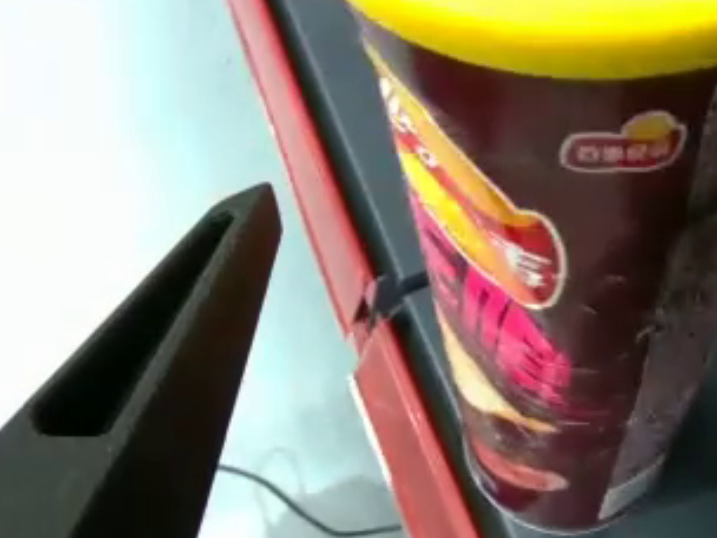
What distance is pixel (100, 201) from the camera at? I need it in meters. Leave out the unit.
1.485

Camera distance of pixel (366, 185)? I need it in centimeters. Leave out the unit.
33.1

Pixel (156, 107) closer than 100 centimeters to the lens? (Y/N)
N.

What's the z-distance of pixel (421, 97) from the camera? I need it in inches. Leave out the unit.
3.4

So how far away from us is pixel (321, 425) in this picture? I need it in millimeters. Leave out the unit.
1262

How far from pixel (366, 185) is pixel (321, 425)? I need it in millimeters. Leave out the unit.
976

